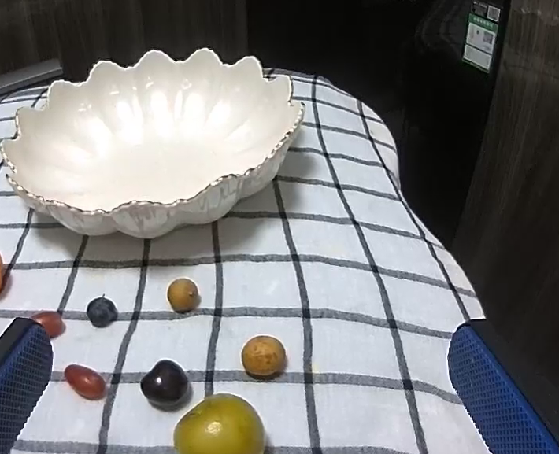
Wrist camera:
the checked cloth at 346,265 depth	37.0 cm
the yellow-green fruit at 218,436 camera range	22.7 cm
camera-to-dark cherry at 163,383 distance	27.4 cm
measured distance the dark cherry at 163,383 to pixel 536,12	51.5 cm
the white scalloped bowl at 157,139 range from camera	50.5 cm
